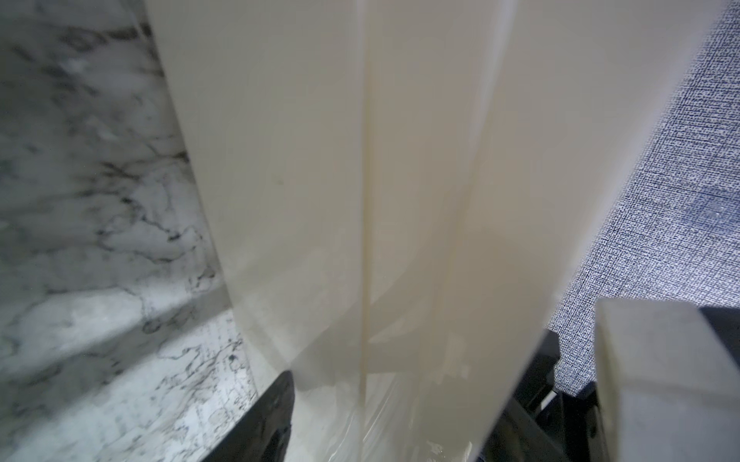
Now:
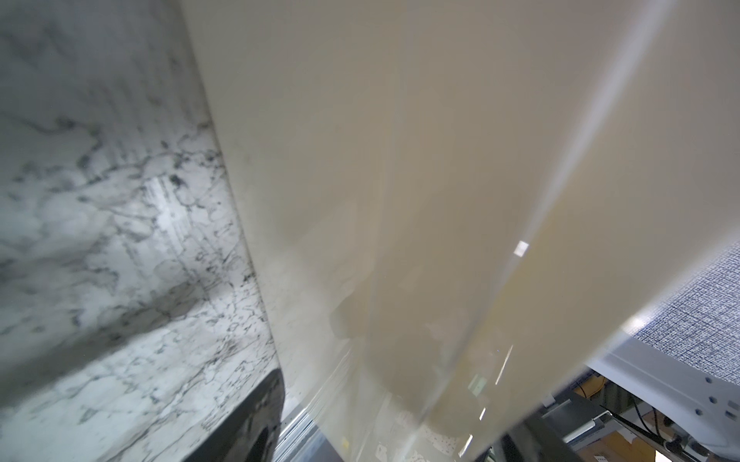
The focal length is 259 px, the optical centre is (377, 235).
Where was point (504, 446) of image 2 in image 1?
on the gripper
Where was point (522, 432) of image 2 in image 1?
on the gripper
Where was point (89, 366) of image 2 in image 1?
out of view
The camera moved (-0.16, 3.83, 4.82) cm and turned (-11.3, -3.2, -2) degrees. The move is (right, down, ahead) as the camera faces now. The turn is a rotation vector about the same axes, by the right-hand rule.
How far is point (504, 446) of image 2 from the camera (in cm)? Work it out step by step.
Match in image 1: it moves with the camera, so can't triangulate
Depth by eye ≈ 8.2 cm
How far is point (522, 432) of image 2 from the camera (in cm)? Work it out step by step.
Match in image 1: it moves with the camera, so can't triangulate
Depth by eye ≈ 7.3 cm
